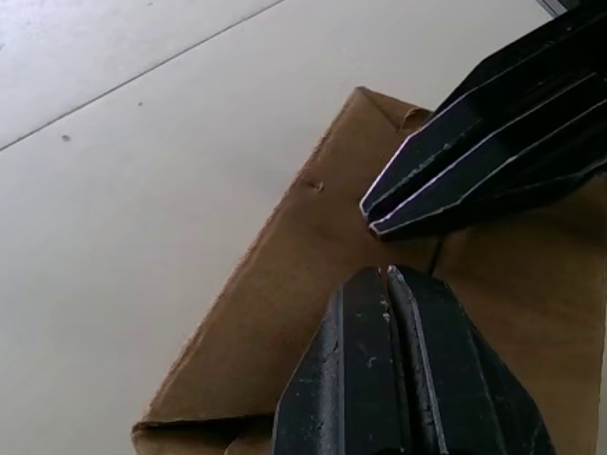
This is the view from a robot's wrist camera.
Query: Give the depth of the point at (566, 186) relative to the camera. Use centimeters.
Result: Depth: 10.6 cm.
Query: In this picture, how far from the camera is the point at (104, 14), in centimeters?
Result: Somewhere near 27.3 cm.
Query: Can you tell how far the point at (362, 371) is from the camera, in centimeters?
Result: Looks like 6.7 cm.
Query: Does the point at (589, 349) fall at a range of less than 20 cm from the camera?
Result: Yes.
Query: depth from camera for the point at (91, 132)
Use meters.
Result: Looks like 0.218 m.
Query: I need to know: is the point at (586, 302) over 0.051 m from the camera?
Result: Yes.
